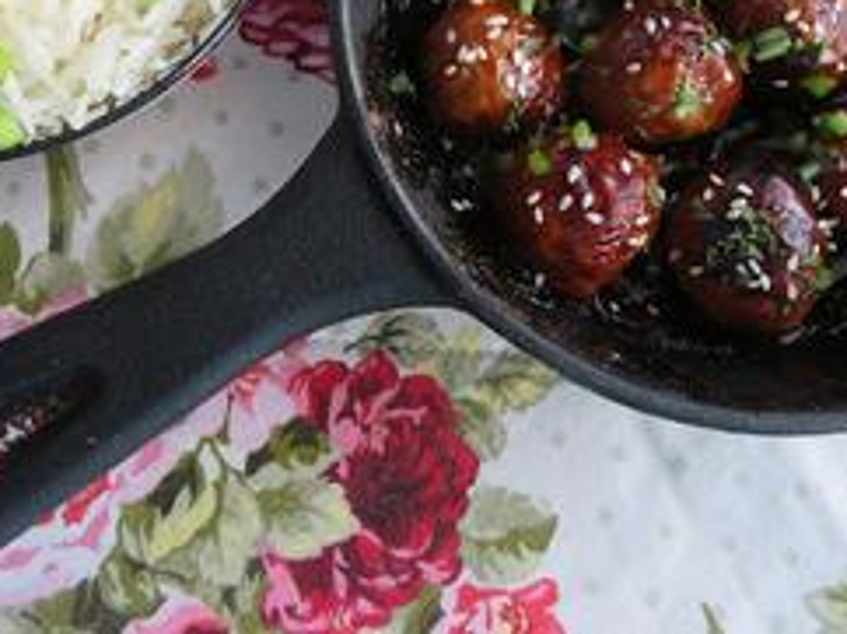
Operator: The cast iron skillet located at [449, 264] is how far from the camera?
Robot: The cast iron skillet located at [449, 264] sits about 44.6 cm away.
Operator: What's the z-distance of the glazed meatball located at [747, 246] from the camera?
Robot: Approximately 46.7 cm.
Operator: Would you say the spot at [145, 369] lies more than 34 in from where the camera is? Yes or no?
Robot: No.
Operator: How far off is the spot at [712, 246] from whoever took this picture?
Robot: Around 47.1 cm.
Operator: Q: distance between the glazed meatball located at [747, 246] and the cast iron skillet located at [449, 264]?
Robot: Around 6.4 cm.
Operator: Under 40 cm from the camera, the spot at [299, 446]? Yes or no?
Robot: No.
